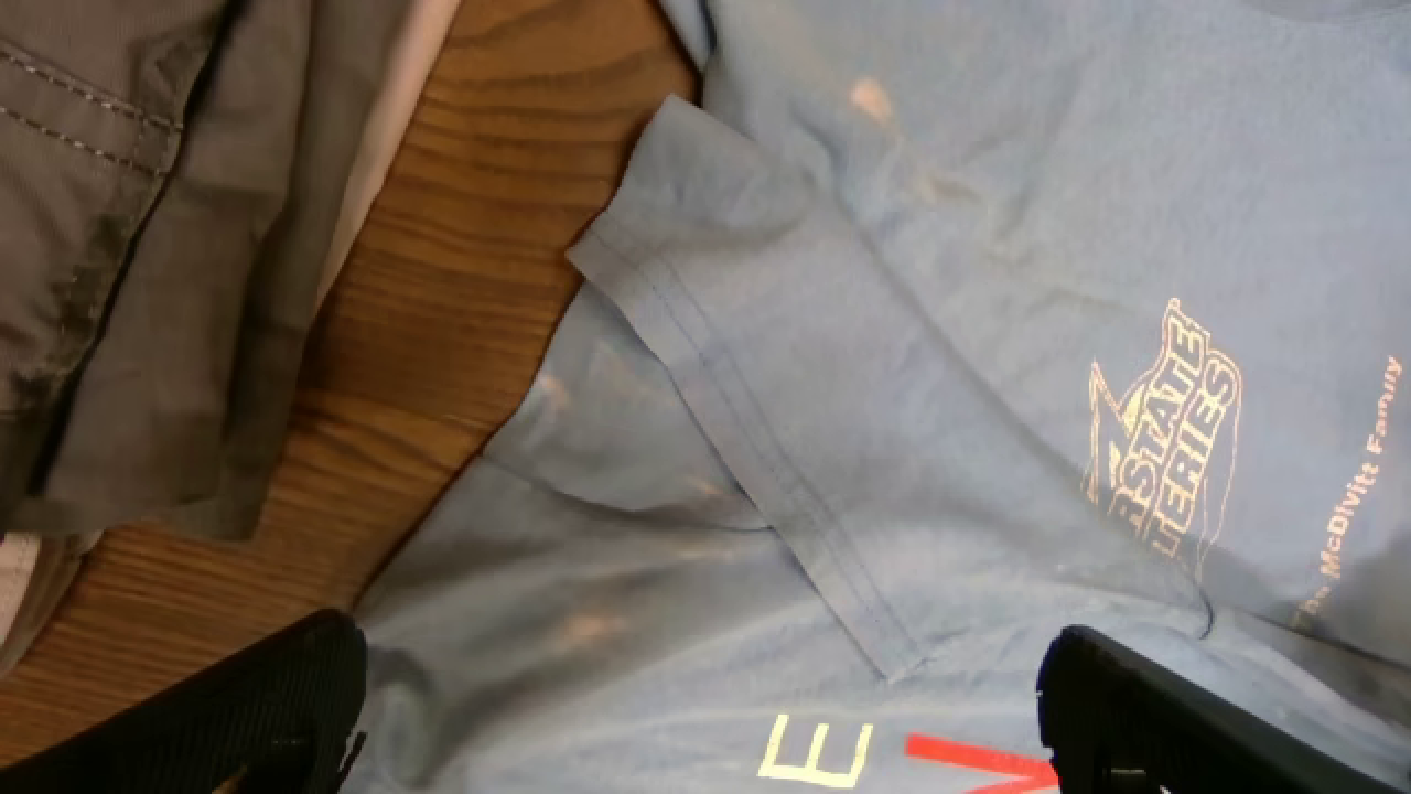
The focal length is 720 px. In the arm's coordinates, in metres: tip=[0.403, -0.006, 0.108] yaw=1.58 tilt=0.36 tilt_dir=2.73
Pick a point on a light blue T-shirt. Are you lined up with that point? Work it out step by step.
Light blue T-shirt: at (966, 400)
Spot straight below the gripper: (645, 464)
Gap right in the picture ≈ 0.098 m
Gap up in the picture ≈ 0.018 m
Picture right, in the arm's axes = (cos(yaw), sin(yaw)) = (cos(1.58), sin(1.58)) = (-0.009, 1.000)
Picture up, in the arm's axes = (-sin(yaw), cos(yaw)) = (-1.000, -0.009)
Move = gap right × picture right + gap up × picture up = 0.098 × (-0.009, 1.000) + 0.018 × (-1.000, -0.009) = (-0.019, 0.098) m
Goal = tip + move = (0.403, -0.006) + (-0.019, 0.098) = (0.384, 0.092) m
Length of the move = √((-0.019)² + 0.098²) = 0.100 m
Lined up (within 0.02 m)? 0.100 ≥ 0.02, so no
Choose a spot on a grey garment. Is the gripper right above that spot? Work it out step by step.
Grey garment: at (164, 437)
Spot straight below the gripper: (645, 464)
Gap right in the picture ≈ -0.092 m
Gap up in the picture ≈ 0.022 m
Picture right, in the arm's axes = (cos(yaw), sin(yaw)) = (cos(1.58), sin(1.58)) = (-0.009, 1.000)
Picture up, in the arm's axes = (-sin(yaw), cos(yaw)) = (-1.000, -0.009)
Move = gap right × picture right + gap up × picture up = -0.092 × (-0.009, 1.000) + 0.022 × (-1.000, -0.009) = (-0.021, -0.092) m
Goal = tip + move = (0.403, -0.006) + (-0.021, -0.092) = (0.382, -0.098) m
Length of the move = √((-0.021)² + (-0.092)²) = 0.094 m
Lined up (within 0.02 m)? 0.094 ≥ 0.02, so no
